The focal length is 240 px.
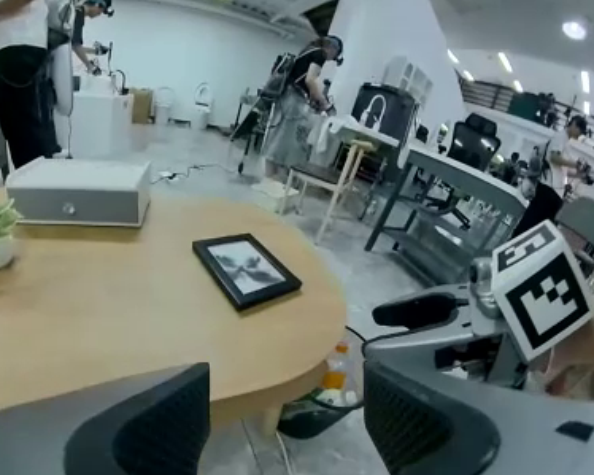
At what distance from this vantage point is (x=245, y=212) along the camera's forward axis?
54.6 centimetres

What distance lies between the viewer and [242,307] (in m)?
0.285

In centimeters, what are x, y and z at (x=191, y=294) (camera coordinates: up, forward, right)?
(-7.3, 28.5, -13.5)

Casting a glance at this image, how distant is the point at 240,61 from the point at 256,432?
5907 millimetres

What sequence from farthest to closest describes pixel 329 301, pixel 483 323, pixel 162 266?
pixel 329 301
pixel 162 266
pixel 483 323

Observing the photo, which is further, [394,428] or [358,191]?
[358,191]

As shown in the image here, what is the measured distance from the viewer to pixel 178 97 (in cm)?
431.3

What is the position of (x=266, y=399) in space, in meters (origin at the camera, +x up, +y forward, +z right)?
(-0.172, 0.221, -0.032)

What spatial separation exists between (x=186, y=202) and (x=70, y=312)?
0.348 meters

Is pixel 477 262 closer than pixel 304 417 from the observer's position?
Yes

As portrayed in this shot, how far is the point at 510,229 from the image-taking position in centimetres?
111.0

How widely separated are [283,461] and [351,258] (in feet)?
3.996

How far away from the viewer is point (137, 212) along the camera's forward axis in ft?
1.152

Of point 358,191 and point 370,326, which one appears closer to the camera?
point 370,326

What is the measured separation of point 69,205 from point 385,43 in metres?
4.195

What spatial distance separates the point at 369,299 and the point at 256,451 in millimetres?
891

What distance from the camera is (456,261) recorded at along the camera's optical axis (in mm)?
1491

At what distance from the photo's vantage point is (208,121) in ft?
15.933

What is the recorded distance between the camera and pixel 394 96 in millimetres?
2147

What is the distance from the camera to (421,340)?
6.79 inches

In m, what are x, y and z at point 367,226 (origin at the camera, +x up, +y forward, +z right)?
(0.106, 2.174, 0.653)

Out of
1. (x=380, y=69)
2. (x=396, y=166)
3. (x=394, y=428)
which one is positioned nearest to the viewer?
(x=394, y=428)

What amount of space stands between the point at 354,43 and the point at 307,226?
7.047ft
